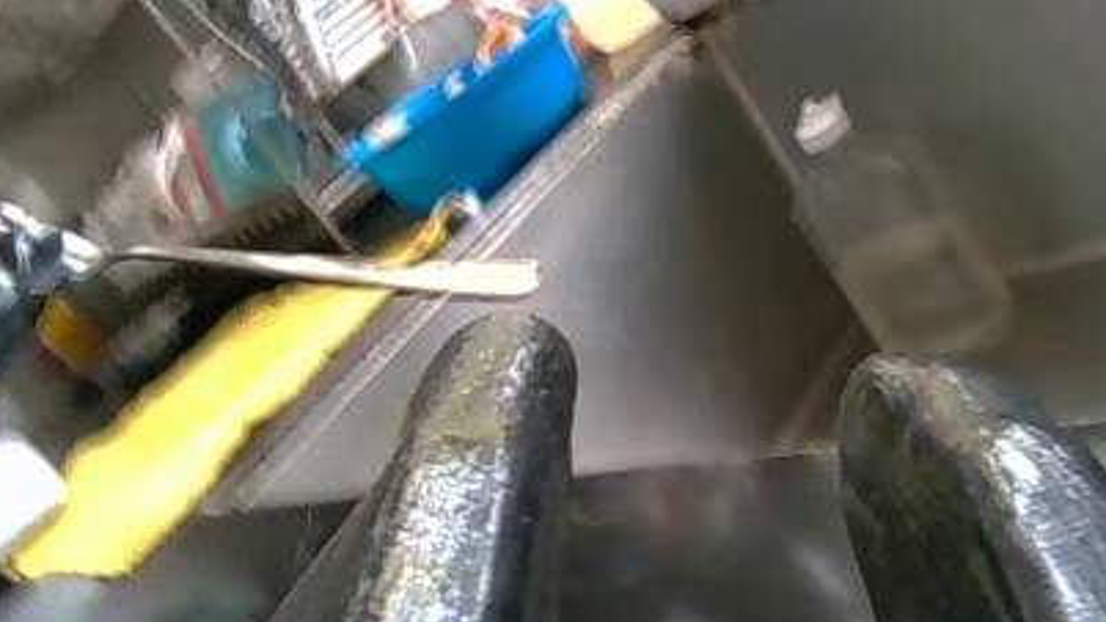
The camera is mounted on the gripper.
To grasp the bottle at 906,257, the gripper must open about 7.5 centimetres.
The bottle at 906,257 is at a depth of 59.7 centimetres.
The length of the bottle at 906,257 is about 16.2 centimetres.
